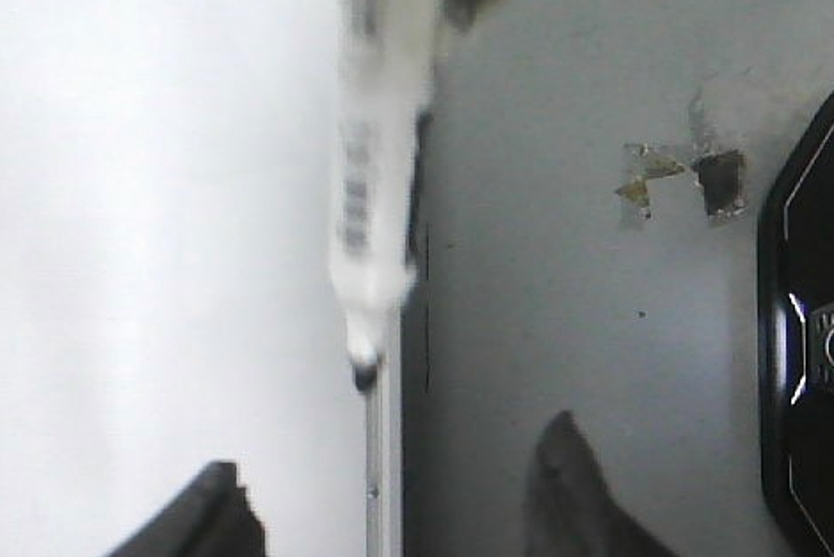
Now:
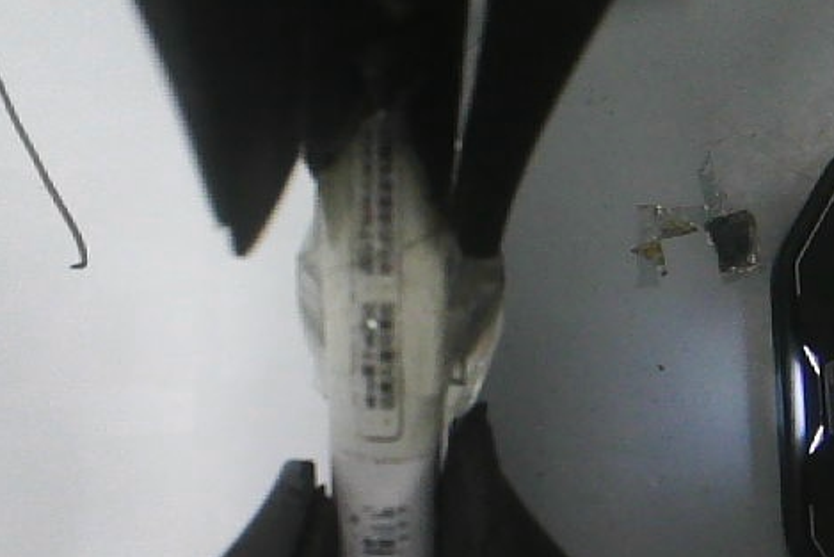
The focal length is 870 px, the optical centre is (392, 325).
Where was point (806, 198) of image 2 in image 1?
[798, 138]
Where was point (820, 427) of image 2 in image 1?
[803, 377]
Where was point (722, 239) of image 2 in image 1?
[710, 180]
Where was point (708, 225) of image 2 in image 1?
[696, 165]
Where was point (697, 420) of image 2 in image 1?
[677, 369]
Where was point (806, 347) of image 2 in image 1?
[792, 294]
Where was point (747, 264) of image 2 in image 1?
[735, 207]
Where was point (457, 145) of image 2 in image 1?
moved
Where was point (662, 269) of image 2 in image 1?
[646, 212]
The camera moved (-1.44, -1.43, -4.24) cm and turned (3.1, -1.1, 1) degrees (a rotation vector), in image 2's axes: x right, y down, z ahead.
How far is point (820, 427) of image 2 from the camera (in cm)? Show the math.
Same point in image 1: (803, 377)
Lens distortion: small
Corrected for the turn = (803, 377) rotated by (-3.1, 1.1, -1) degrees = (827, 418)
Shift in y = 418 - 427 = -9 px, too small to triangulate
Estimated depth ~ 86.6 cm
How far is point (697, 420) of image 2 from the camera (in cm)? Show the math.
Same point in image 1: (677, 369)
Lens distortion: small
Corrected for the turn = (677, 369) rotated by (-3.1, 1.1, -1) degrees = (698, 412)
Shift in y = 412 - 420 = -8 px, too small to triangulate
Estimated depth ~ 98.7 cm
